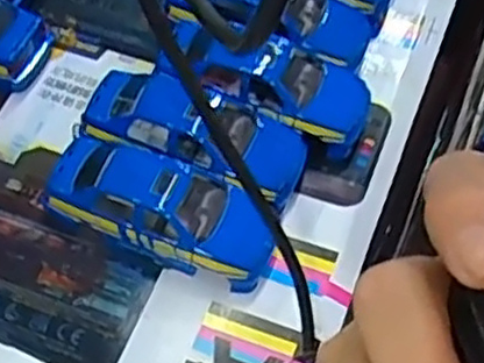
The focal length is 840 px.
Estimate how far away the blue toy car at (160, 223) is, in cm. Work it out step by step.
Edge pixels: (55, 164), (271, 257)
Actual size ≈ 12.9 cm
Size in pixels = sqrt((271 - 55)^2 + (257 - 164)^2) = 235 px
Distance = focal length * actual size / size in pixels = 840 * 12.9 / 235 = 46.1 cm
